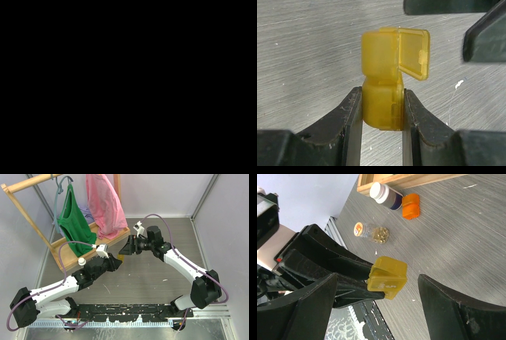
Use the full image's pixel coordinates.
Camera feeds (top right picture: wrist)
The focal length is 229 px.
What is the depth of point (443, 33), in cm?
47.0
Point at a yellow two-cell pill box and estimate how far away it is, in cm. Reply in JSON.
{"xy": [383, 73], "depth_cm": 12.2}
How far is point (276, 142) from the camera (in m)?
0.034
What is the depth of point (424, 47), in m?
0.119
